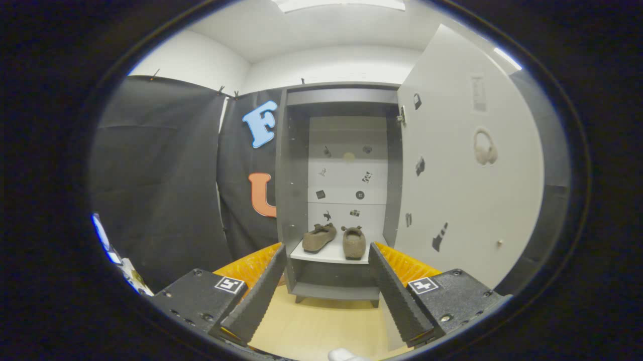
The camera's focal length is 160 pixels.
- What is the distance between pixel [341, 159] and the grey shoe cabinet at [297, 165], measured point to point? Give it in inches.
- Estimated: 8.7 inches.
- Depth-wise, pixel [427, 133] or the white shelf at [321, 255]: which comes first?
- Looks like pixel [427, 133].
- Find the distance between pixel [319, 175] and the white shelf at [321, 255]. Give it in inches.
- 15.5 inches
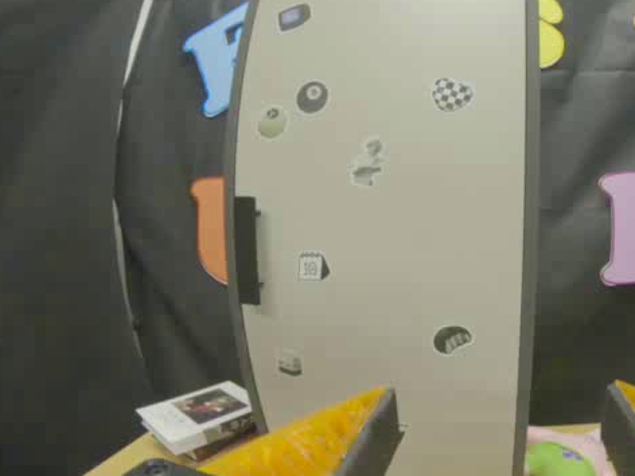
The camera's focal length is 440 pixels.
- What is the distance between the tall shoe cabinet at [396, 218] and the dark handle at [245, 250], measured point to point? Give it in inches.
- Estimated: 8.1 inches.
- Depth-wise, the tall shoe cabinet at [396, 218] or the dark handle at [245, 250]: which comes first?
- Looks like the tall shoe cabinet.
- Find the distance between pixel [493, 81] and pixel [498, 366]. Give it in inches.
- 15.3 inches
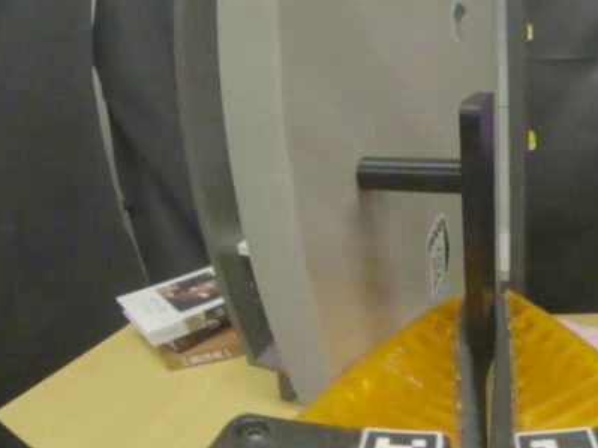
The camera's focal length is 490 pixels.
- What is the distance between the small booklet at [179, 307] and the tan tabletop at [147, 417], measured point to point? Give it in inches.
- Estimated: 9.9 inches.
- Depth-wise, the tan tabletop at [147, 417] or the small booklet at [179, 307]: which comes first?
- Looks like the tan tabletop.
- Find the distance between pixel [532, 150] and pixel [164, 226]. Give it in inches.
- 38.1 inches
